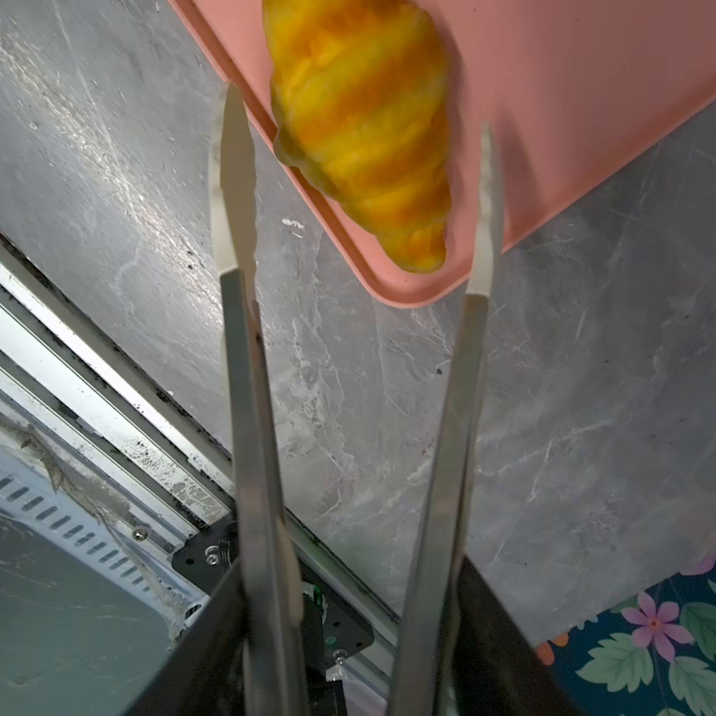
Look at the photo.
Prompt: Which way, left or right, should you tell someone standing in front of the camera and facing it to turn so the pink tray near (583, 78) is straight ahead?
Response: Left

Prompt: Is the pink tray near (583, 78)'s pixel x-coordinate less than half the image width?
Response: No

